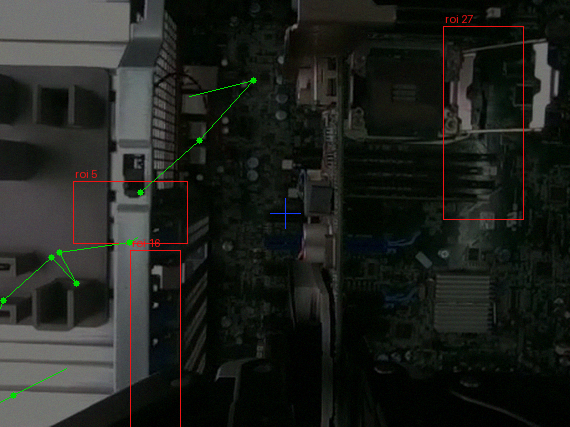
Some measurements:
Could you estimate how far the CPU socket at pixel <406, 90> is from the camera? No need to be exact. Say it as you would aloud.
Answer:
three hundred sixty millimetres
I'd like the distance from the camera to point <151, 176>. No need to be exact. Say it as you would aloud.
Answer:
two hundred twenty-two millimetres
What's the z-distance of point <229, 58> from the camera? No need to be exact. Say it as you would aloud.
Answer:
three hundred sixty-one millimetres
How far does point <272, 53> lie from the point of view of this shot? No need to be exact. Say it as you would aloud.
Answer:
three hundred sixty millimetres
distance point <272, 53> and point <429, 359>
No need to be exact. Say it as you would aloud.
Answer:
two hundred sixty-two millimetres
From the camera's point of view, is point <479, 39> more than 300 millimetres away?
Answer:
yep
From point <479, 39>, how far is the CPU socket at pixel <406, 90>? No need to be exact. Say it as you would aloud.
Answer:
sixty-seven millimetres
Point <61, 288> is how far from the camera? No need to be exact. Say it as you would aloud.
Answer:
three hundred eighty-three millimetres
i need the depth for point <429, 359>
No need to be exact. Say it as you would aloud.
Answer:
three hundred seventy-nine millimetres
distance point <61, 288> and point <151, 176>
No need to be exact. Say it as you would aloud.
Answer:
two hundred ten millimetres
